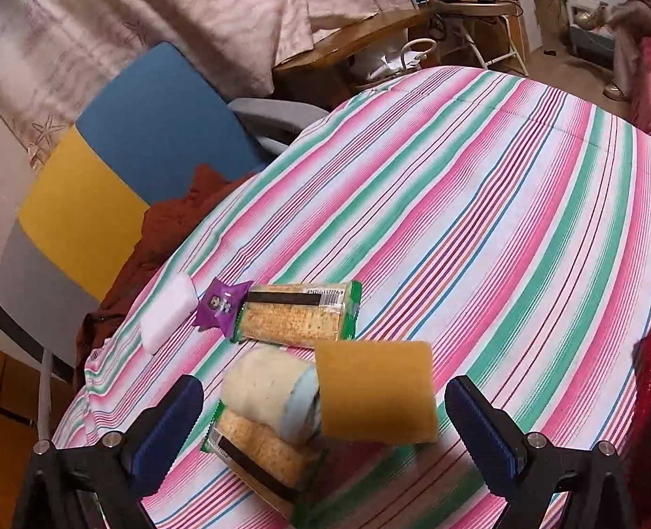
Question: Is the distance from the camera to the striped tablecloth at 489,206 greater than the distance to the purple sachet at 220,307? (yes/no)
Answer: No

Question: Compute the depth of the yellow-brown sponge at 376,391 in camera coordinates.
Answer: 5.4 in

Question: If I drew a straight line from the cracker packet at 260,456 to the yellow-brown sponge at 376,391, how long would it be?
Answer: 3.9 in

Question: what depth is the pale rolled cloth at 268,388 at
Answer: 6.6 in

Question: Looking at this photo, would you say the cracker packet at 260,456 is nearer to the camera than the white block at 168,313? (yes/no)
Answer: Yes

